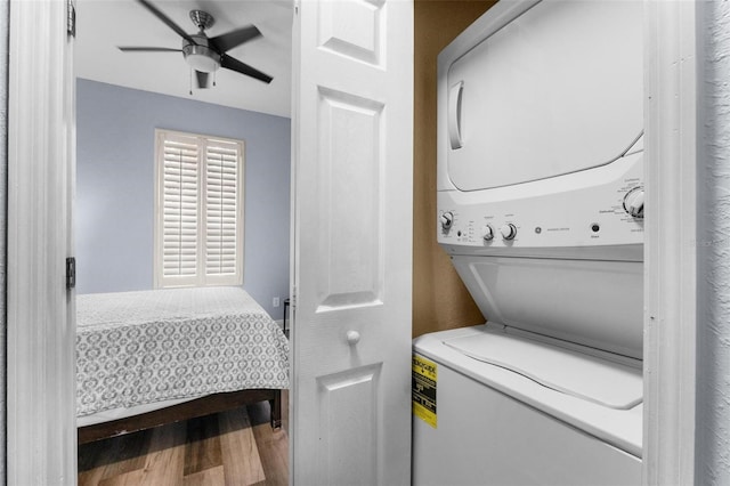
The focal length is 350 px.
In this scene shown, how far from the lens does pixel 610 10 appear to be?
760 mm

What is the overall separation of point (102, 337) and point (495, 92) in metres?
2.15

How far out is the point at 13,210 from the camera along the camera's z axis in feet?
2.10

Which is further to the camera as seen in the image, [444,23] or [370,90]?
[444,23]

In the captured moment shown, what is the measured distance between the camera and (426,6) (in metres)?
1.35

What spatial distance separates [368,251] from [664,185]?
2.70 ft

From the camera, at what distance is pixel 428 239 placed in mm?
1336

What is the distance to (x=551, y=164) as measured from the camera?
0.89 meters

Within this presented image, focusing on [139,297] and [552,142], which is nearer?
[552,142]

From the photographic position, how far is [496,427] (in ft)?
2.83

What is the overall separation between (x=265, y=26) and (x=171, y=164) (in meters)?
2.09

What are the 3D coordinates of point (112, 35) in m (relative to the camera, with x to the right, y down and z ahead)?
(-1.96, -1.61, 2.70)

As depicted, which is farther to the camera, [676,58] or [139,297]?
[139,297]

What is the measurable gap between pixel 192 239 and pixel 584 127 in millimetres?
4057

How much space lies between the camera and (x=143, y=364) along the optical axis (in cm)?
187

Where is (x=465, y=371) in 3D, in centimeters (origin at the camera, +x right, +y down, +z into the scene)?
(28, 35, 95)

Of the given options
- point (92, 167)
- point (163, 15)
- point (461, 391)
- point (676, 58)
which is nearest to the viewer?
point (676, 58)

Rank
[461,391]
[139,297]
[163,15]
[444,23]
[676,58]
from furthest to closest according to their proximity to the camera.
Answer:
[139,297] → [163,15] → [444,23] → [461,391] → [676,58]

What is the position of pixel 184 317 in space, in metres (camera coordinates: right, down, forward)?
(-1.08, 0.45, 2.07)

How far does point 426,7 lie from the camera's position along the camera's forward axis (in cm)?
135

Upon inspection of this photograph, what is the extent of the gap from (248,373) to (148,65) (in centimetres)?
295

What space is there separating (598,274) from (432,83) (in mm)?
911

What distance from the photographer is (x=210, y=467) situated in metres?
1.83
